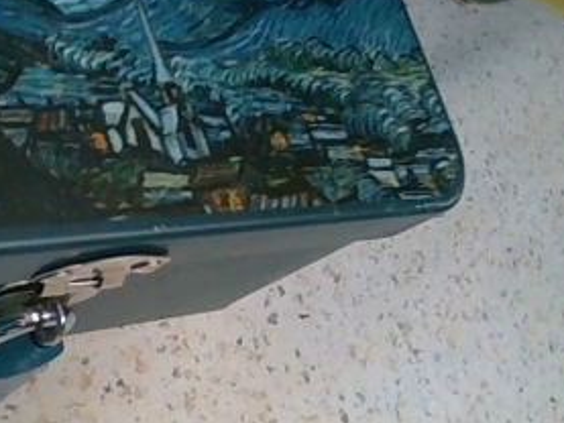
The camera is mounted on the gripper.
Question: Give me the difference in range between the surface at 375,131 and the surface at 102,173, the first being farther.
(a) 2.6 centimeters (b) 8.6 centimeters (c) 15.6 centimeters (d) 4.7 centimeters
Answer: d

Question: From where this photo was taken, how far away is the silver hasp at 82,279?
(a) 5.7 centimeters (b) 11.7 centimeters
Answer: b

Question: What's farther from the viewpoint: the surface at 377,7 or the surface at 184,21?
(a) the surface at 377,7 (b) the surface at 184,21
Answer: a

Question: Depth check: which is nearer the camera, the surface at 499,328 or the surface at 284,49?
(a) the surface at 499,328 (b) the surface at 284,49
Answer: b

Question: camera to the surface at 131,194 distance pls
(a) 11.1 centimeters (b) 19.5 centimeters
Answer: a

